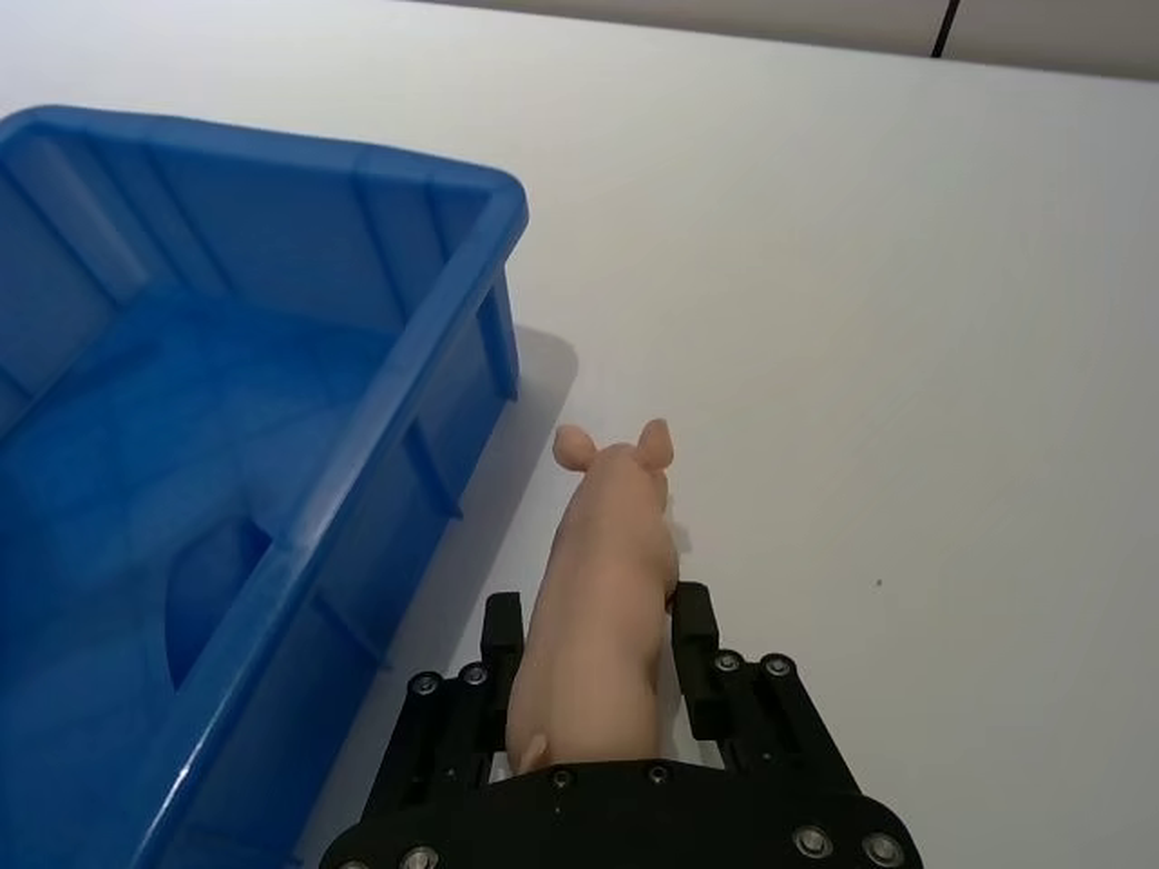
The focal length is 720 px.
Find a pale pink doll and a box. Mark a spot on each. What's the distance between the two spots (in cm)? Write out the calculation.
Pale pink doll: pixel (607, 580), depth ≈ 15.6 cm
Box: pixel (274, 362), depth ≈ 25.4 cm
Offset in the image plane ≈ 12.8 cm
Depth offset = 25.4 - 15.6 = 9.8 cm
Total distance = √(offset in the image plane² + depth offset²) = √(12.8² + 9.8²) = 16.1 cm
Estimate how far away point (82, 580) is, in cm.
20.8
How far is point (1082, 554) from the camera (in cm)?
20.0
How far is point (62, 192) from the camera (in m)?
0.241
